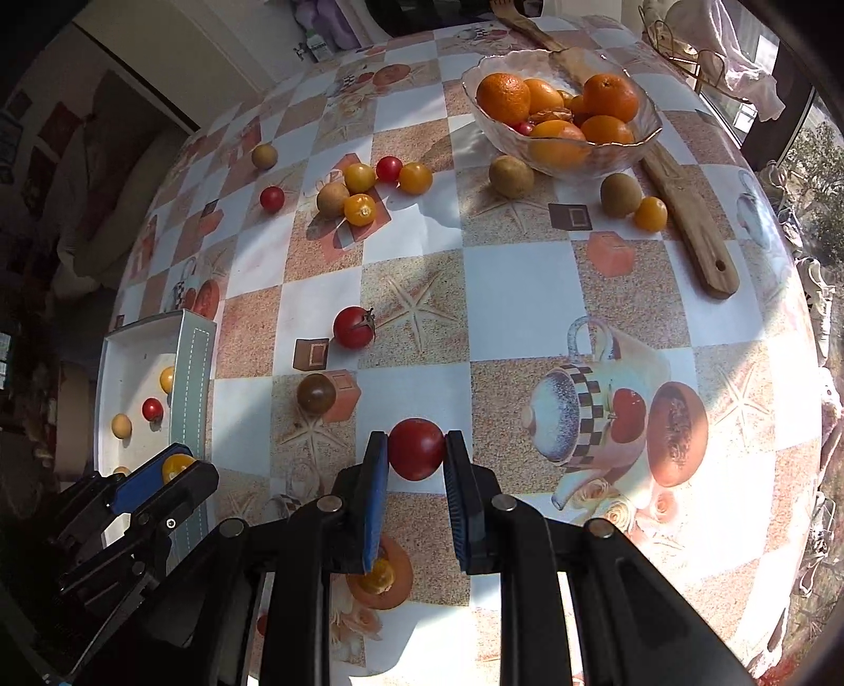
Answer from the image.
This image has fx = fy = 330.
To avoid crossing, the arm entering from the image's left edge should take which object, the red tomato at (356, 322) or the brown round fruit at (511, 177)?
(A) the brown round fruit
(B) the red tomato
B
With pixel x growing to the right, is the x of the red tomato at (356, 322) minus the x of the brown round fruit at (511, 177) negative or positive?
(A) positive
(B) negative
B
